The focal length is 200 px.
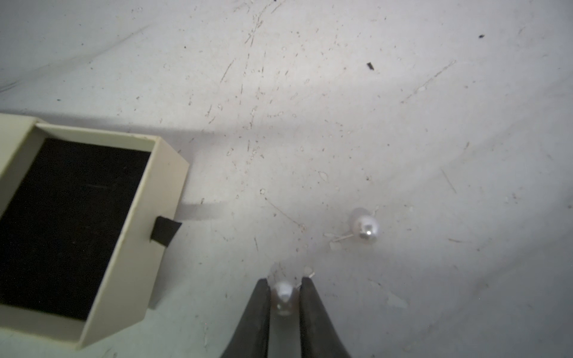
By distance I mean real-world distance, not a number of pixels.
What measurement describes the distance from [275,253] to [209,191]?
5.1 centimetres

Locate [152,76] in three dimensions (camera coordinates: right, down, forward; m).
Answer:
(-0.095, -0.067, 0.147)

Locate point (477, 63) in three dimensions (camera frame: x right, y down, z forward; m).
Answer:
(0.138, -0.074, 0.142)

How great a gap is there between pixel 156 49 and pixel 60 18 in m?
0.100

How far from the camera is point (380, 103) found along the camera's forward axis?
0.133 meters

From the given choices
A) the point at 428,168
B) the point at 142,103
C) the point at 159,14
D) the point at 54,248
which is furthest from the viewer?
the point at 159,14

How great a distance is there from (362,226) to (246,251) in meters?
0.063

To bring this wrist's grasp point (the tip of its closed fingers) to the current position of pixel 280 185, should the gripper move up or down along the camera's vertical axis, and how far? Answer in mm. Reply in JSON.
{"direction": "up", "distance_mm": 45}

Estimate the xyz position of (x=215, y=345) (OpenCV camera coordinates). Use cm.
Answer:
(-3.1, 7.5, 9.5)

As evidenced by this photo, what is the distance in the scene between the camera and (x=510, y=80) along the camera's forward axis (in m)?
0.136

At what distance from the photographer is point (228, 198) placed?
117mm

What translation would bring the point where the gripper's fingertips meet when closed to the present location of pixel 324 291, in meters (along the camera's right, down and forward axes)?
(0.020, 0.003, 0.005)

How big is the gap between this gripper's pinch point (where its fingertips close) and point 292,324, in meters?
0.017

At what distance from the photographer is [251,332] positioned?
0.211 feet

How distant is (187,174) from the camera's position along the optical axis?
0.123 m

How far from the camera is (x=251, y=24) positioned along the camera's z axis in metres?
0.161

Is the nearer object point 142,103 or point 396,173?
point 396,173

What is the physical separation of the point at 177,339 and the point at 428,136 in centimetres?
17.2

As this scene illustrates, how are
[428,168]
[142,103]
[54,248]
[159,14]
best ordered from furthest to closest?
1. [159,14]
2. [142,103]
3. [428,168]
4. [54,248]

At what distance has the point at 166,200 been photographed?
10.2cm

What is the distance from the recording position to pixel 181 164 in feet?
0.367

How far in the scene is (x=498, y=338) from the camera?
9.2 cm

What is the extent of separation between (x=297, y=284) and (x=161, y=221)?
0.071 m

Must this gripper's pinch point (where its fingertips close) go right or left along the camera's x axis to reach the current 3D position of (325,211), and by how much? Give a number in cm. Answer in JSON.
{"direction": "right", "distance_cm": 2.3}

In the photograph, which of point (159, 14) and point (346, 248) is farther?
point (159, 14)

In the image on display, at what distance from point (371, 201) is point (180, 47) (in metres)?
0.172

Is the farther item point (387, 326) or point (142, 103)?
point (142, 103)
